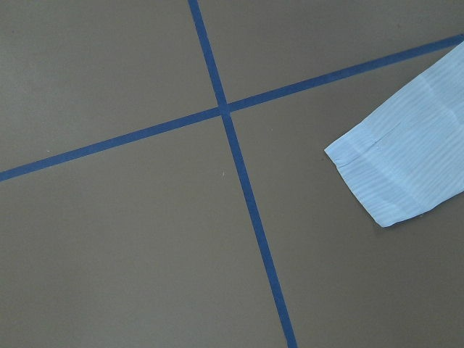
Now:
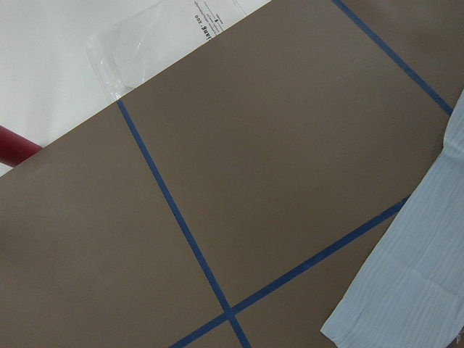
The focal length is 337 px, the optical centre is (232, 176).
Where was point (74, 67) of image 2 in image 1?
out of view
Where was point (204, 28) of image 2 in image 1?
out of view
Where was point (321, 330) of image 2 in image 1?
[326, 149]
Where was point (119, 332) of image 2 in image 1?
[83, 100]
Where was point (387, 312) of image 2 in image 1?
[405, 148]
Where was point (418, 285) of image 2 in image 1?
[450, 127]
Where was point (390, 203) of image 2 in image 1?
[453, 31]
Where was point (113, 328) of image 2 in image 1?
[77, 94]
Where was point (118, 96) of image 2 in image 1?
out of view
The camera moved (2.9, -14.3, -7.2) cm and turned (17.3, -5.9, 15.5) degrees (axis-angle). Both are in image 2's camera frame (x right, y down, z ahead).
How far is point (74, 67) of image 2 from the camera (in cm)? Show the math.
Match in image 1: out of view, so can't triangulate
Depth by eye ≈ 77.4 cm
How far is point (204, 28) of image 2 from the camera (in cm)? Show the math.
Match in image 1: out of view, so can't triangulate
Depth by eye ≈ 72.6 cm
